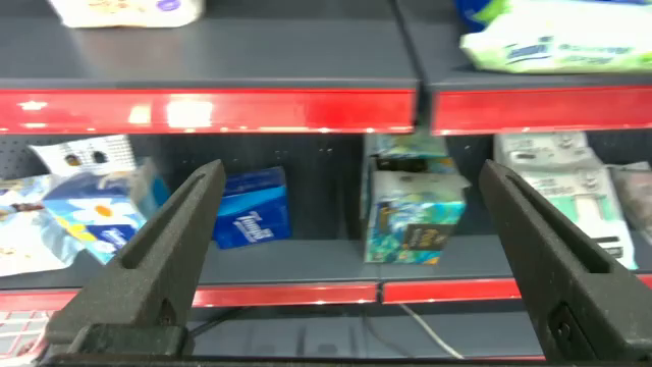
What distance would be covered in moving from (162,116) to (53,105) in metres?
0.096

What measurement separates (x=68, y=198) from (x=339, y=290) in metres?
0.458

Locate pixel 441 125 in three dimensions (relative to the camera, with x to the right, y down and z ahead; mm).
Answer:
(107, -54, 315)

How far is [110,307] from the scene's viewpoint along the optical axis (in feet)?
0.222

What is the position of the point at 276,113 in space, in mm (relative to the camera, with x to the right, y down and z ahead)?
(-46, -64, 309)

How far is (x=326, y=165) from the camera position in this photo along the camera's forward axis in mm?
766

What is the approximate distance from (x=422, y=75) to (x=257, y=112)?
0.522 feet

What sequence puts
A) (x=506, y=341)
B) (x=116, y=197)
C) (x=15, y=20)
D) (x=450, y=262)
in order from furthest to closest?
(x=506, y=341) → (x=450, y=262) → (x=116, y=197) → (x=15, y=20)

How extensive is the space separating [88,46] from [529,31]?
42.7 centimetres

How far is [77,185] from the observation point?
503mm

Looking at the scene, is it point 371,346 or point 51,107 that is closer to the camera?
point 51,107

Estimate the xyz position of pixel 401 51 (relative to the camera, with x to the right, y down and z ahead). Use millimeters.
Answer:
(77, -135, 344)

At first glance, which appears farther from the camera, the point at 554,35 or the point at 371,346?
the point at 371,346

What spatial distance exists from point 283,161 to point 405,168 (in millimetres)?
323

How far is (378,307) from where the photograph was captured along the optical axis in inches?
38.14

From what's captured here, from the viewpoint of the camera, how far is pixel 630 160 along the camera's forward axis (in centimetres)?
74.4

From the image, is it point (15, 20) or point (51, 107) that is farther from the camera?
point (15, 20)

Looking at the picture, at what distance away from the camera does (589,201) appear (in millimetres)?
627

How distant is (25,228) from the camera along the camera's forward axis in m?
0.576

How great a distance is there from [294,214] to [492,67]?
484mm

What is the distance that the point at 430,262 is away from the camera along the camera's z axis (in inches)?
25.11

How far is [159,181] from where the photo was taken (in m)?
0.590

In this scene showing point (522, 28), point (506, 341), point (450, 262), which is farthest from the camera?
point (506, 341)
